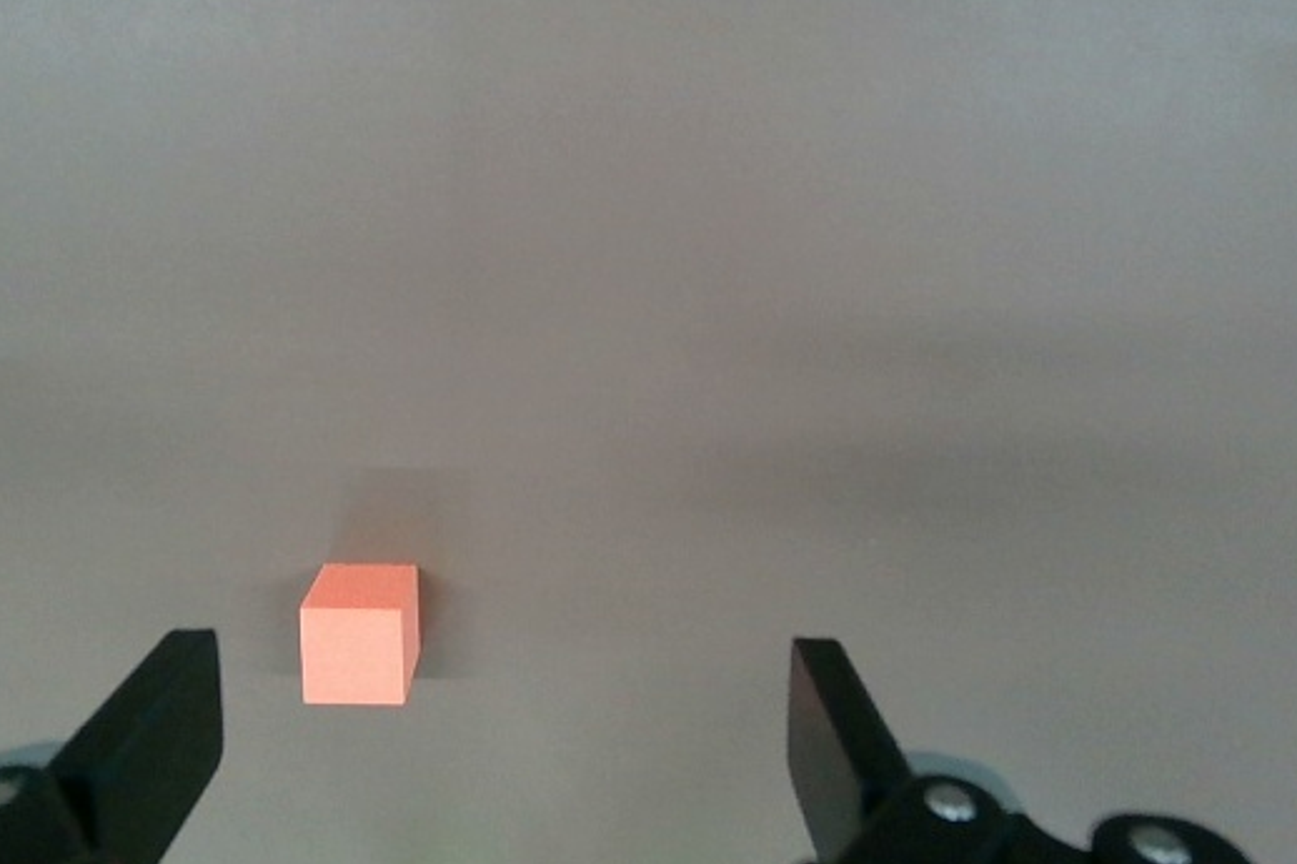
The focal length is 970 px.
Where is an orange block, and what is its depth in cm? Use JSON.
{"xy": [361, 609], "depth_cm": 56.5}
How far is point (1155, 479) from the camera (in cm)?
61.1
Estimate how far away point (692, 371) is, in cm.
59.5
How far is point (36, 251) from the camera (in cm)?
57.5
